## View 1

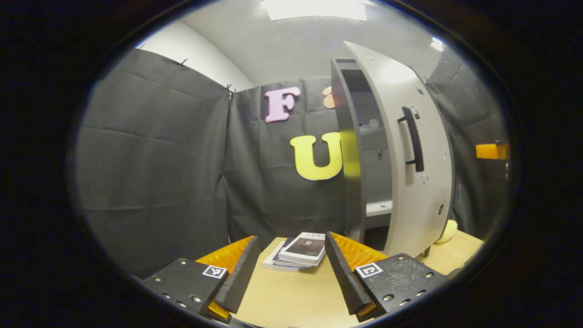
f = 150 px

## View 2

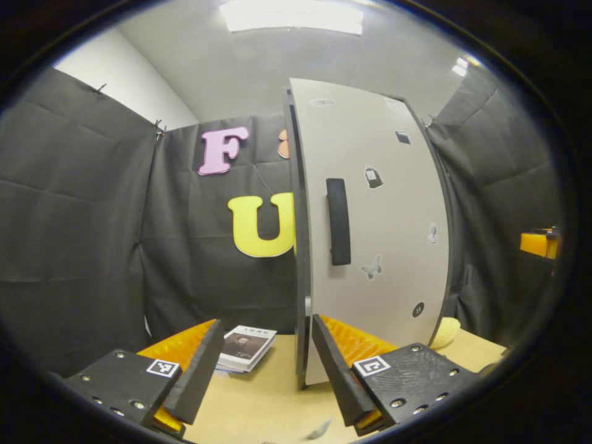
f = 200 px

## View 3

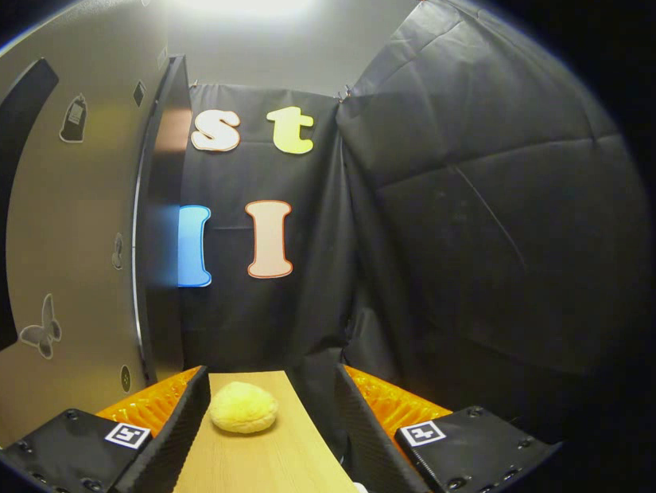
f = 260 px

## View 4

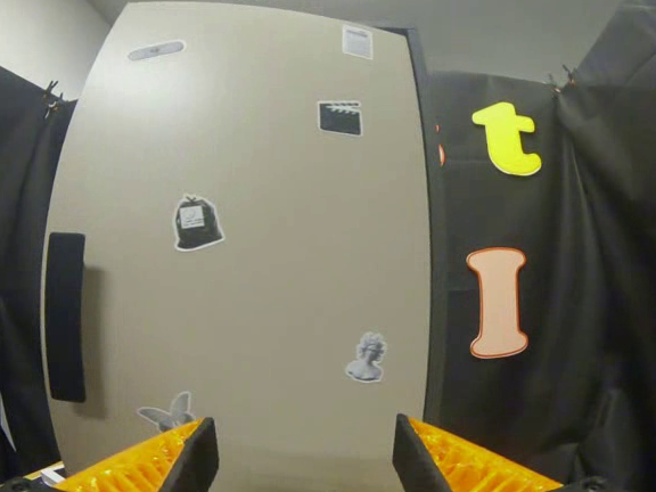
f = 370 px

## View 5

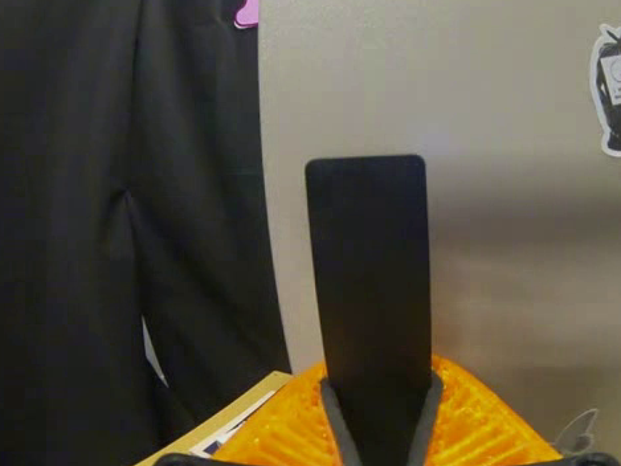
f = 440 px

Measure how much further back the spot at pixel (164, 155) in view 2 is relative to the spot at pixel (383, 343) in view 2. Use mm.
847 mm
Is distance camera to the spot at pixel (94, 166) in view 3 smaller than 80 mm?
no
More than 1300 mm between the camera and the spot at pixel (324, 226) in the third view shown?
no
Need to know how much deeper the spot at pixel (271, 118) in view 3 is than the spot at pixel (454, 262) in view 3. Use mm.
445 mm
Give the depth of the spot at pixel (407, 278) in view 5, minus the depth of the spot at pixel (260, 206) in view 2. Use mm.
-804 mm
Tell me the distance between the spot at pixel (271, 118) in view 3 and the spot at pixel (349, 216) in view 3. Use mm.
567 mm
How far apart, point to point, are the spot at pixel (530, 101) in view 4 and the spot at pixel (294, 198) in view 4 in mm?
1064 mm
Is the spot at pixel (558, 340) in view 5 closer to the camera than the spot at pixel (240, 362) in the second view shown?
yes
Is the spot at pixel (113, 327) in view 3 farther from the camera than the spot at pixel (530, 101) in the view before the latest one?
no
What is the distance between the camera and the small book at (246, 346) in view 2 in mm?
509 mm
